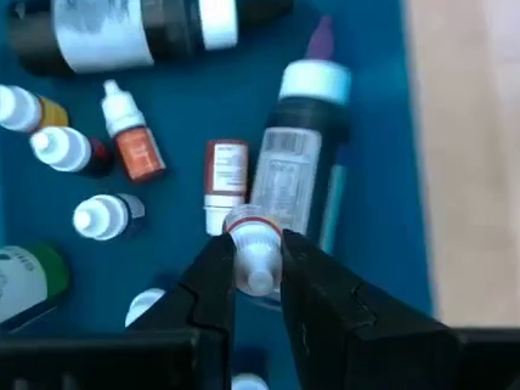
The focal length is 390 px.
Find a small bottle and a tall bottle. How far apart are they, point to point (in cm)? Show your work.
Small bottle: at (130, 133), depth ≈ 18.0 cm
Tall bottle: at (124, 24), depth ≈ 16.1 cm
Offset in the image plane ≈ 4.3 cm
Depth offset = 18.0 − 16.1 = 1.9 cm
Distance = √(offset in the image plane² + depth offset²) = √(4.3² + 1.9²) = 4.7 cm
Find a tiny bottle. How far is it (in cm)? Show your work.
Pixel: (75, 153)
Edge pixels: (68, 171), (76, 131)
Span in pixels = √((76 − 68)² + (171 − 131)²) = 41 px
True span ≈ 1.7 cm
Distance from the camera = focal length × true span ÷ span in pixels = 390 × 1.7 ÷ 41 = 16.2 cm
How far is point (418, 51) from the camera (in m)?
0.191
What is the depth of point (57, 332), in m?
0.199
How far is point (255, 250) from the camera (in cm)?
9.4
